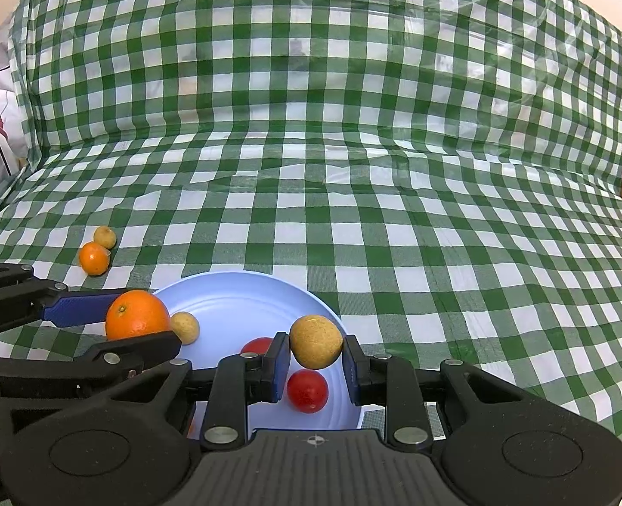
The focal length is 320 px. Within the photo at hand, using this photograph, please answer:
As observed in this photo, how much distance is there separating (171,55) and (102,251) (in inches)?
13.94

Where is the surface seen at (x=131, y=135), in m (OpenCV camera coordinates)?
(-0.330, -0.218, 0.497)

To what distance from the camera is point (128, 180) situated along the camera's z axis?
0.416m

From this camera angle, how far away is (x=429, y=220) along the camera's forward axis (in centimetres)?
37.9

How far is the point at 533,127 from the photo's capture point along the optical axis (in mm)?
499

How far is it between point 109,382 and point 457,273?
0.328 meters

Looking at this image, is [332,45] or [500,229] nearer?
[500,229]

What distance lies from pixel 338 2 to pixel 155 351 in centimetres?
53.9

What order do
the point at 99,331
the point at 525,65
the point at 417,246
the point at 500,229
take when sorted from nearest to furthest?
the point at 99,331 < the point at 417,246 < the point at 500,229 < the point at 525,65

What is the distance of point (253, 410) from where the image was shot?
21.3 cm

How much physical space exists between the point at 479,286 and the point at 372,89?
36.7 centimetres

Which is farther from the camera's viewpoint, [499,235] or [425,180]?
[425,180]

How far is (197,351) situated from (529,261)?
0.392 m

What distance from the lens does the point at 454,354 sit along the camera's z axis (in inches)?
10.11

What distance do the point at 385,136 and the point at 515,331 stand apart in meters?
0.388

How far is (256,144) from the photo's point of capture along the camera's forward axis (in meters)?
0.477

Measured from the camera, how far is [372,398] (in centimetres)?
9.5

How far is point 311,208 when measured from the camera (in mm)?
381

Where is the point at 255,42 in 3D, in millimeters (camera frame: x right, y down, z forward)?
(-90, -342, 438)

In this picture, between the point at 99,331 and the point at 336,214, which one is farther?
the point at 336,214

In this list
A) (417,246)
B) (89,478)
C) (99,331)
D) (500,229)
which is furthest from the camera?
(500,229)

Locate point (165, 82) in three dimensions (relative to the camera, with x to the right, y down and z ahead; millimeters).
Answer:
(-249, -295, 456)

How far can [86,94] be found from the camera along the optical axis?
43.5 centimetres
